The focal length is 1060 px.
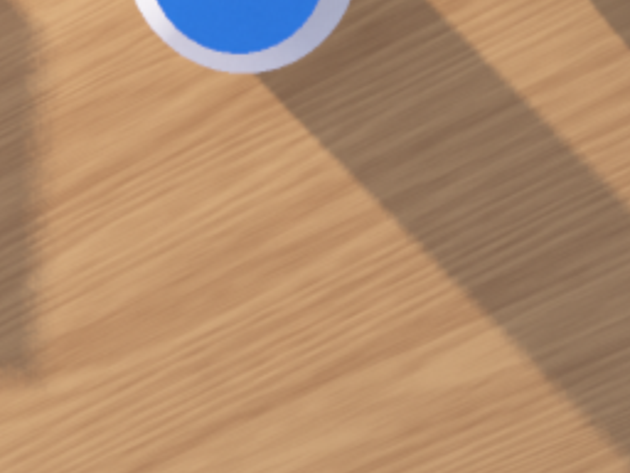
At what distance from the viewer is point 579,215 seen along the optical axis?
0.306m

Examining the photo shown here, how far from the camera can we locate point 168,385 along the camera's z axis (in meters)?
0.317

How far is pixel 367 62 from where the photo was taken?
0.957ft

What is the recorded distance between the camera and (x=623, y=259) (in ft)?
1.020
